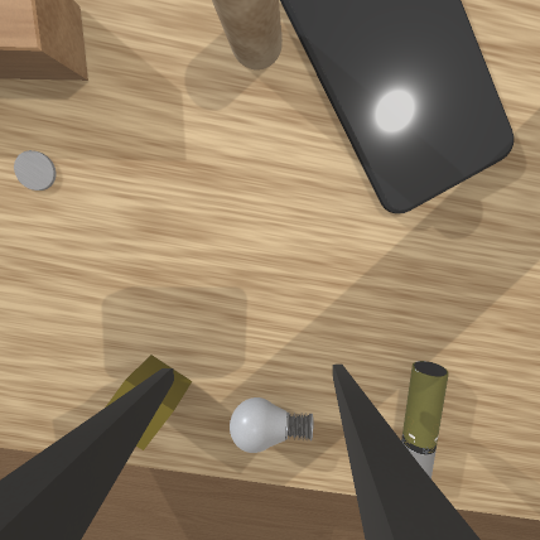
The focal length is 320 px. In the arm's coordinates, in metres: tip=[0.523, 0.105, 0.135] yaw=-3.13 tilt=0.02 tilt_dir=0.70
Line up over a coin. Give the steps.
Coin: at (34, 170)
Where the gripper would land: (265, 329)
Error right in the image ≈ -0.108 m
Error up in the image ≈ 0.083 m
Image right, in the arm's axes = (cos(yaw), sin(yaw)) = (cos(-3.13), sin(-3.13)) = (-1.000, -0.012)
Image up, in the arm's axes = (-sin(yaw), cos(yaw)) = (0.012, -1.000)
Move = error right × image right + error up × image up = -0.108 × (-1.000, -0.012) + 0.083 × (0.012, -1.000) = (0.109, -0.082) m
Goal = tip + move = (0.523, 0.105) + (0.109, -0.082) = (0.632, 0.023) m
Length of the move = √(0.109² + (-0.082)²) = 0.136 m
Lined up to begin with (within 0.02 m)? 0.136 ≥ 0.02, so no
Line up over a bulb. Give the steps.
Bulb: at (266, 425)
Where the gripper would land: (265, 329)
Error right in the image ≈ 0.002 m
Error up in the image ≈ -0.042 m
Image right, in the arm's axes = (cos(yaw), sin(yaw)) = (cos(-3.13), sin(-3.13)) = (-1.000, -0.012)
Image up, in the arm's axes = (-sin(yaw), cos(yaw)) = (0.012, -1.000)
Move = error right × image right + error up × image up = 0.002 × (-1.000, -0.012) + (-0.042) × (0.012, -1.000) = (-0.003, 0.042) m
Goal = tip + move = (0.523, 0.105) + (-0.003, 0.042) = (0.520, 0.147) m
Length of the move = √((-0.003)² + 0.042²) = 0.042 m
Lined up to begin with (within 0.02 m)? 0.042 ≥ 0.02, so no
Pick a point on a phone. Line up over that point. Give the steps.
Phone: at (400, 77)
Where the gripper would land: (265, 329)
Error right in the image ≈ 0.065 m
Error up in the image ≈ 0.121 m
Image right, in the arm's axes = (cos(yaw), sin(yaw)) = (cos(-3.13), sin(-3.13)) = (-1.000, -0.012)
Image up, in the arm's axes = (-sin(yaw), cos(yaw)) = (0.012, -1.000)
Move = error right × image right + error up × image up = 0.065 × (-1.000, -0.012) + 0.121 × (0.012, -1.000) = (-0.064, -0.122) m
Goal = tip + move = (0.523, 0.105) + (-0.064, -0.122) = (0.459, -0.017) m
Length of the move = √((-0.064)² + (-0.122)²) = 0.138 m
Lined up to begin with (within 0.02 m)? 0.138 ≥ 0.02, so no
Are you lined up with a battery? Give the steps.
Battery: at (424, 411)
Where the gripper would land: (265, 329)
Error right in the image ≈ 0.083 m
Error up in the image ≈ -0.040 m
Image right, in the arm's axes = (cos(yaw), sin(yaw)) = (cos(-3.13), sin(-3.13)) = (-1.000, -0.012)
Image up, in the arm's axes = (-sin(yaw), cos(yaw)) = (0.012, -1.000)
Move = error right × image right + error up × image up = 0.083 × (-1.000, -0.012) + (-0.040) × (0.012, -1.000) = (-0.083, 0.039) m
Goal = tip + move = (0.523, 0.105) + (-0.083, 0.039) = (0.440, 0.144) m
Length of the move = √((-0.083)² + 0.039²) = 0.092 m
Lined up (within 0.02 m)? 0.092 ≥ 0.02, so no
